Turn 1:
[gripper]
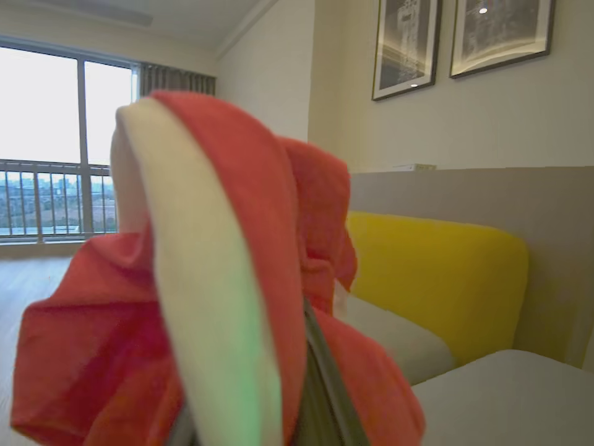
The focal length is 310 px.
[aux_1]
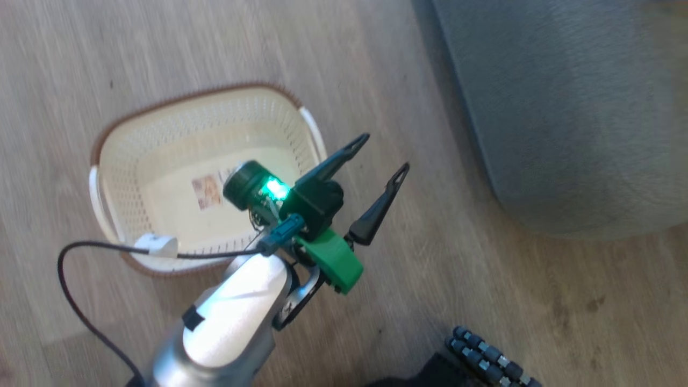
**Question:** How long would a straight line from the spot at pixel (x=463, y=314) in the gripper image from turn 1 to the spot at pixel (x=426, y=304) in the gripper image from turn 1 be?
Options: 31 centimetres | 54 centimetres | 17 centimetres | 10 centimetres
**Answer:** 10 centimetres

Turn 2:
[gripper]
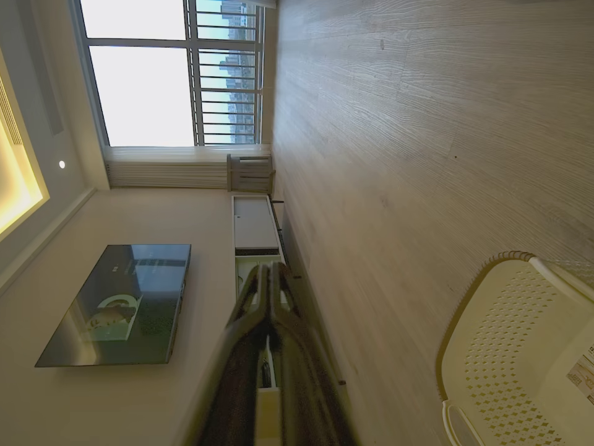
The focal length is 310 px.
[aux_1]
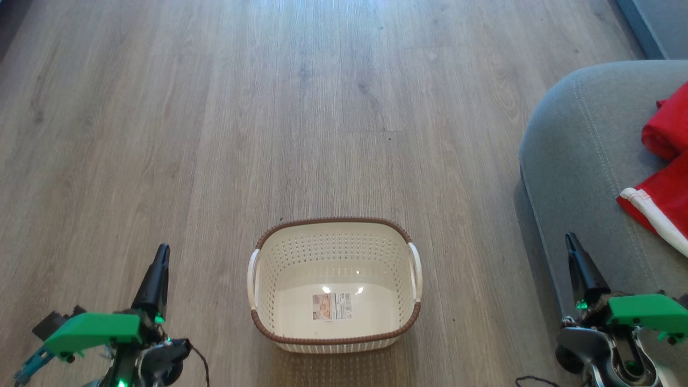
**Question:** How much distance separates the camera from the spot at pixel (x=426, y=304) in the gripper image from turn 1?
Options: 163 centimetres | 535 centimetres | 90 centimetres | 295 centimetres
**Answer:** 90 centimetres

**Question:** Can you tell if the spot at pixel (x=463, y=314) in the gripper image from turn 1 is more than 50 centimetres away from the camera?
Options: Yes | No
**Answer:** Yes

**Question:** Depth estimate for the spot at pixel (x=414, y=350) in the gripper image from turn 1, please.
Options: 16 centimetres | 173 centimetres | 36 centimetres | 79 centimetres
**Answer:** 79 centimetres

